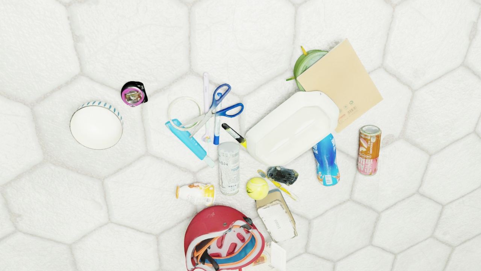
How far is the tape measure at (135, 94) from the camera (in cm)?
81.4
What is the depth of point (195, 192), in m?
0.939
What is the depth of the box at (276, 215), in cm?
106.0
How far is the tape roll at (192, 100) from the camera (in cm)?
86.5
